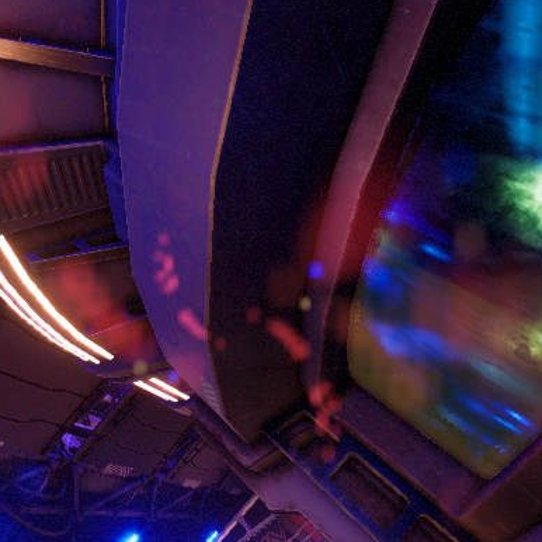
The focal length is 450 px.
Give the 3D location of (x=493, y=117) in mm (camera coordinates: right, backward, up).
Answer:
(771, -1745, 521)

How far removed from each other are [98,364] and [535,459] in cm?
364

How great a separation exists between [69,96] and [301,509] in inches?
128

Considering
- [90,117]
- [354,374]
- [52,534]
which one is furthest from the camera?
[52,534]

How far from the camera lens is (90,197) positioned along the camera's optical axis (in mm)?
2923

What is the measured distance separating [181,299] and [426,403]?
1436 mm

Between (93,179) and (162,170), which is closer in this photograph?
(162,170)

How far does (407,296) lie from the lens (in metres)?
2.15

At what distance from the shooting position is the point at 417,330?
2.19 metres

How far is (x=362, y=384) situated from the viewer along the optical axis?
2.97m

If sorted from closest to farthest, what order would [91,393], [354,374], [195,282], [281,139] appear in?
[281,139] < [195,282] < [354,374] < [91,393]

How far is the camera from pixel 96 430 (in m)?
10.7

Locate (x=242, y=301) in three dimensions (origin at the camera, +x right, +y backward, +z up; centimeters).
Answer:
(-15, -214, -16)

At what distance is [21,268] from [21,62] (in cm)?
132

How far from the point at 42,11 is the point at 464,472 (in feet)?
11.2

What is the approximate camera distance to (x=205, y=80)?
1.63 metres

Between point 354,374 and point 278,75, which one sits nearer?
point 278,75

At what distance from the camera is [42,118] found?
8.62 feet

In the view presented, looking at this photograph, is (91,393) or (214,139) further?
(91,393)

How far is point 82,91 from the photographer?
8.71 ft

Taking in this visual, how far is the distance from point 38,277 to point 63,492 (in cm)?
1212

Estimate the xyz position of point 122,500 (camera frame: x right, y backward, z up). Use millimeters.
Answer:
(-5839, -16149, -9035)

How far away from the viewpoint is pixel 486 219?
5.92 ft
